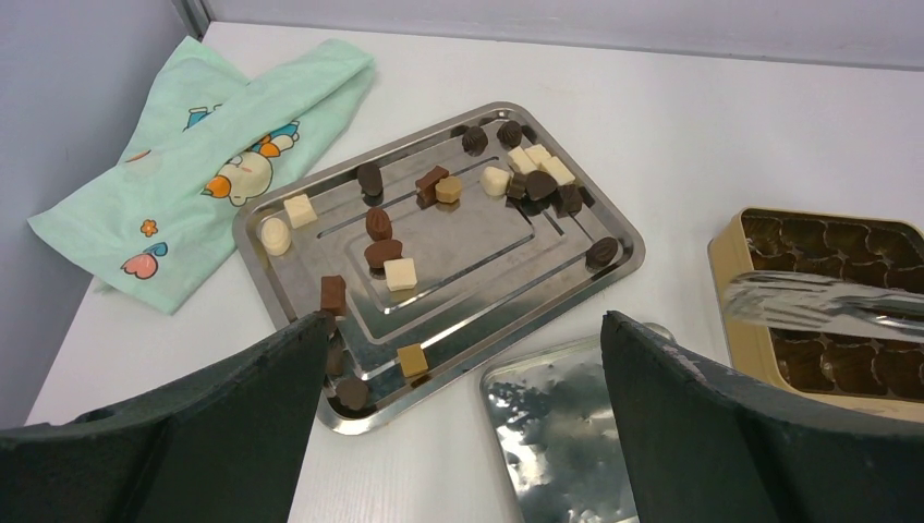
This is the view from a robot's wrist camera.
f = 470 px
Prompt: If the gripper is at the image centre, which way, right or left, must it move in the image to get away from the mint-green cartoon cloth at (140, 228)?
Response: right

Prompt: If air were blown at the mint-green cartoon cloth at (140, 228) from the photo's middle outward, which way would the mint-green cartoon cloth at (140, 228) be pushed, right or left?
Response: left

